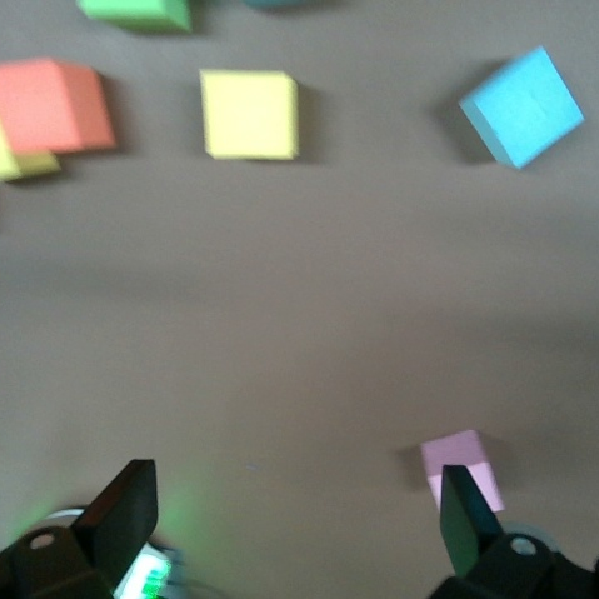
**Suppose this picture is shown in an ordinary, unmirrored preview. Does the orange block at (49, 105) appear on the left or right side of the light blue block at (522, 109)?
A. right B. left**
B

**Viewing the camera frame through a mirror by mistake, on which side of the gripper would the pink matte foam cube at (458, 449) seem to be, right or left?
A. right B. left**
B

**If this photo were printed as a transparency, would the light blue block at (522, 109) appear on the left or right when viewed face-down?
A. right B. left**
B

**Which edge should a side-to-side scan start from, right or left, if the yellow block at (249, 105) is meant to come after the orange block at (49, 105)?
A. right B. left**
B

